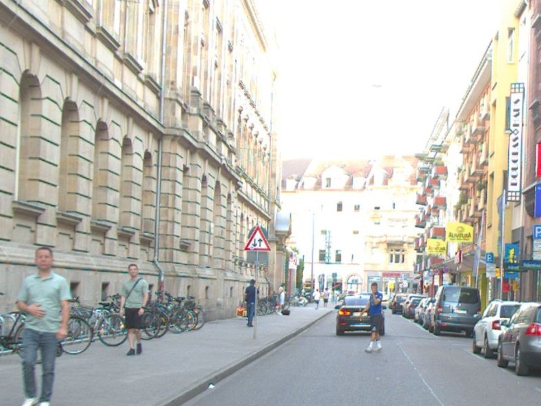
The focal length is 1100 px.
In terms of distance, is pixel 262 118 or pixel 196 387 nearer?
pixel 196 387

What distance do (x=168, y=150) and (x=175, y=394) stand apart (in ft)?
81.3

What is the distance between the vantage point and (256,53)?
74705 mm

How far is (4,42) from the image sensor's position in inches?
915

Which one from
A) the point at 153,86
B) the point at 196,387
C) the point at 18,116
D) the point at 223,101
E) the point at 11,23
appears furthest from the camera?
the point at 223,101

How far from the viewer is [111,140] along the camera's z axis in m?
32.8

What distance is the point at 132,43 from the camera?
3602 centimetres

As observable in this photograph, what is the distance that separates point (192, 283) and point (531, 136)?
17.4 meters

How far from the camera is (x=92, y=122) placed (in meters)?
30.6

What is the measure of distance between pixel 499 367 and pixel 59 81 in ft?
40.3

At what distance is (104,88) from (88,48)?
110 cm

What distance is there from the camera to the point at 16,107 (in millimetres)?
24142

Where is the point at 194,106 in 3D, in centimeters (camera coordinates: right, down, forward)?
(-291, -356, 4380)

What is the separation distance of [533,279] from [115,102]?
79.0 ft

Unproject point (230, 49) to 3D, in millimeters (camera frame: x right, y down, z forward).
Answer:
(-1906, -7177, 55608)

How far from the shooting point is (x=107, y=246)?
107 feet

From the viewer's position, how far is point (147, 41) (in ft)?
124

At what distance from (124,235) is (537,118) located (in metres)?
23.2

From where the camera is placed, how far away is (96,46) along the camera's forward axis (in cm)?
3093

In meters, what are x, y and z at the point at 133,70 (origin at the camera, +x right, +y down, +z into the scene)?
(-4.20, -3.85, 35.10)

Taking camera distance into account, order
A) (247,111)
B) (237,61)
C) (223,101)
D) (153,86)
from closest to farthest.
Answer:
(153,86) < (223,101) < (237,61) < (247,111)

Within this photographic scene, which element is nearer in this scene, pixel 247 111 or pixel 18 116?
pixel 18 116

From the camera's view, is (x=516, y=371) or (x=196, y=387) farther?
(x=516, y=371)
